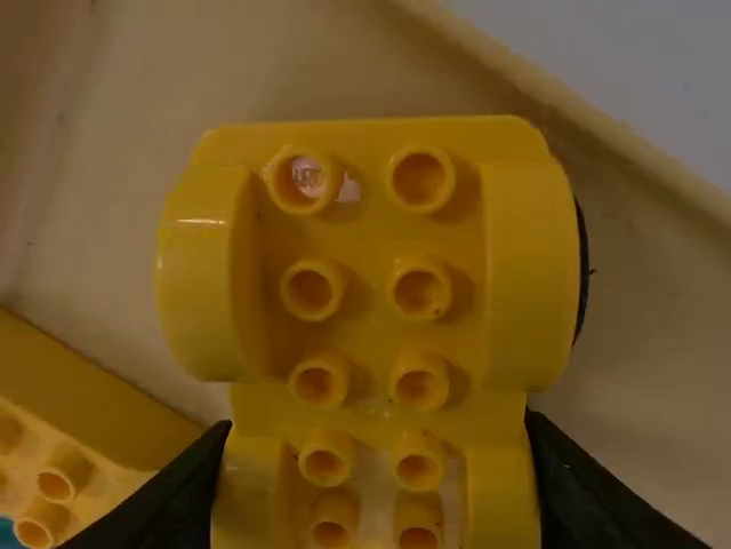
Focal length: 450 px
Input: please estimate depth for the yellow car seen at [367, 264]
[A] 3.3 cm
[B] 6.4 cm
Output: B
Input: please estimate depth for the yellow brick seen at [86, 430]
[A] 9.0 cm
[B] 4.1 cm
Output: A
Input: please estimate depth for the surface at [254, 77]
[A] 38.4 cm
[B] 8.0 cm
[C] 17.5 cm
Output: B
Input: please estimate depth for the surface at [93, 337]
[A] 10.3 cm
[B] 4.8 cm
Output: A
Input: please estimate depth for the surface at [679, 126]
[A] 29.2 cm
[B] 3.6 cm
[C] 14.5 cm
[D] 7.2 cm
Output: D
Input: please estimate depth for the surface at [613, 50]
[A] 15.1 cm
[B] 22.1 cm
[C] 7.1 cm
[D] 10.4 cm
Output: C
